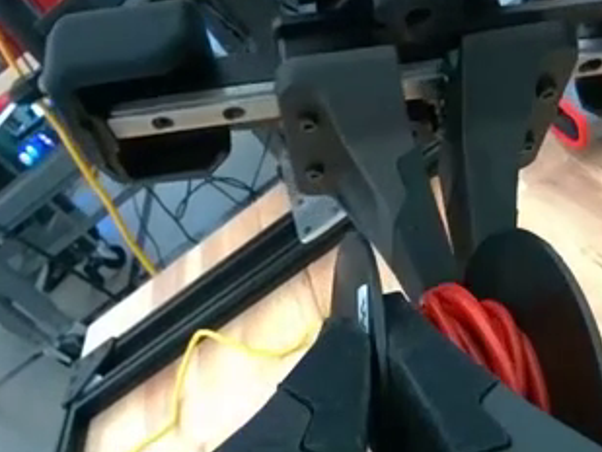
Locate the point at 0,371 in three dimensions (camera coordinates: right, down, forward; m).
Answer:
(-1.440, 0.698, 3.062)

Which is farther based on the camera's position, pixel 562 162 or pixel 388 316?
pixel 562 162

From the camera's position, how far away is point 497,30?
0.150 m

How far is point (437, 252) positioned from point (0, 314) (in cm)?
256.1

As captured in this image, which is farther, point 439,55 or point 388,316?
point 439,55

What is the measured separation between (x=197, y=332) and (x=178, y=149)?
0.379 meters

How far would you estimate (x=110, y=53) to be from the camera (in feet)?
0.518

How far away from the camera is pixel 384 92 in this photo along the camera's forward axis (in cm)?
15.1

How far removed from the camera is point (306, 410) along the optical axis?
0.067 meters

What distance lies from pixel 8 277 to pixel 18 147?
0.520 meters

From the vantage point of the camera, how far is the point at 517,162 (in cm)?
15.2

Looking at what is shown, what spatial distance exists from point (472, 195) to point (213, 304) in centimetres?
47.7

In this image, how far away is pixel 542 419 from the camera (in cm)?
6.5

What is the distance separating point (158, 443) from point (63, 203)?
7.398ft

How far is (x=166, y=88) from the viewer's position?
17.3 centimetres

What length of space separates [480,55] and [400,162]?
0.033 m

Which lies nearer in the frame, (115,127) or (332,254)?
(115,127)

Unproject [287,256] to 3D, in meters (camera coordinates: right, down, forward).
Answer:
(-0.012, 0.028, 0.580)

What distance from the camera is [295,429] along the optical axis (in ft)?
0.206

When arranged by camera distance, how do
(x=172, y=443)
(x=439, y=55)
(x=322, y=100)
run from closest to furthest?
(x=322, y=100), (x=439, y=55), (x=172, y=443)

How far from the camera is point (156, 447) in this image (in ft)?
1.720

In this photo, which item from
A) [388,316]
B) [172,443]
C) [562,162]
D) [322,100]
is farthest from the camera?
[172,443]

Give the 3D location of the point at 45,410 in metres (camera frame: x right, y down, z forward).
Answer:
(-0.980, 0.708, 2.448)
